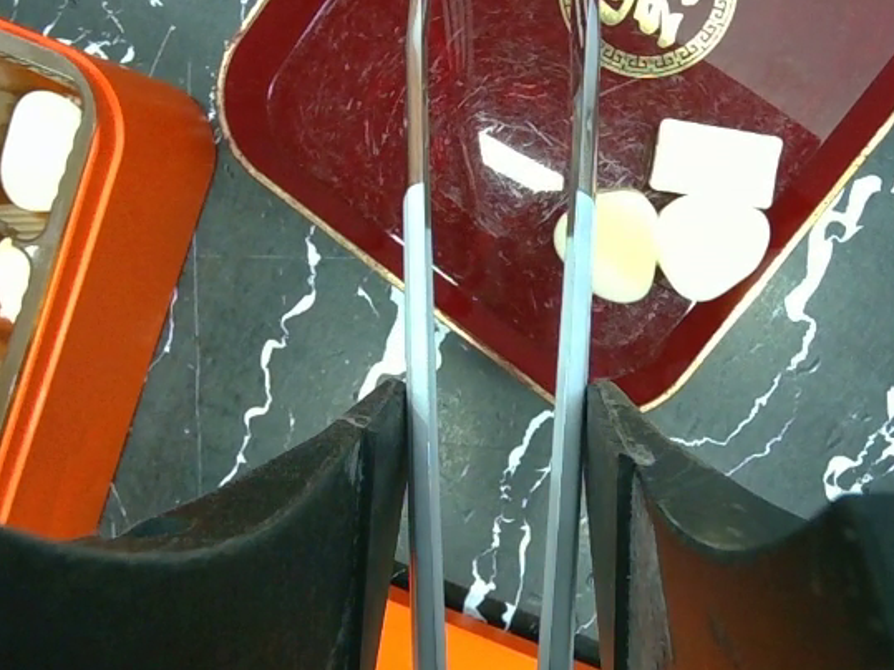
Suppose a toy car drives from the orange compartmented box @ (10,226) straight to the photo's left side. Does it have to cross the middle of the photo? No
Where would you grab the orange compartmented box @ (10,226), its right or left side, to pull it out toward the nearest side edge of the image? Left
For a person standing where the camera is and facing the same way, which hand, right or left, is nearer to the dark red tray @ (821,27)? Right
